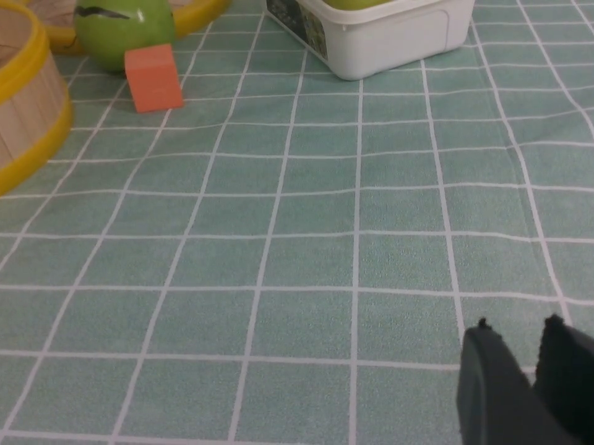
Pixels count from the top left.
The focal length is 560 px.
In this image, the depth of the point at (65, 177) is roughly 36.6 centimeters.
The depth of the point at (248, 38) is 50.0 centimeters.
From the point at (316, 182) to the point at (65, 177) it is 16.4 centimeters.
